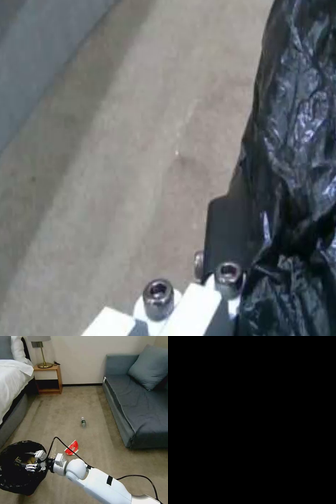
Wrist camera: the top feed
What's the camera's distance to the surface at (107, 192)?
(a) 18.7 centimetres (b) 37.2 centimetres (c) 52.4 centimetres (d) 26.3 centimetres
c

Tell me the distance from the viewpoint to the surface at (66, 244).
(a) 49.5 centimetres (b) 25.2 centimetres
a

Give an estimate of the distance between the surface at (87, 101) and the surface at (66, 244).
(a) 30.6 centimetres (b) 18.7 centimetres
b

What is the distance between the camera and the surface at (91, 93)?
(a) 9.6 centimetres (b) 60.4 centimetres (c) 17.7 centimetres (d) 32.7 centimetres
b

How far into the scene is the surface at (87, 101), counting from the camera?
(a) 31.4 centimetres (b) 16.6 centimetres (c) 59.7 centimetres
c

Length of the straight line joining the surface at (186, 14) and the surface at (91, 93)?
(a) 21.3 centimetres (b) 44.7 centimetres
a

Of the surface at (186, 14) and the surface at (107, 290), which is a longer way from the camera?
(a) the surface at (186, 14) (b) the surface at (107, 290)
a

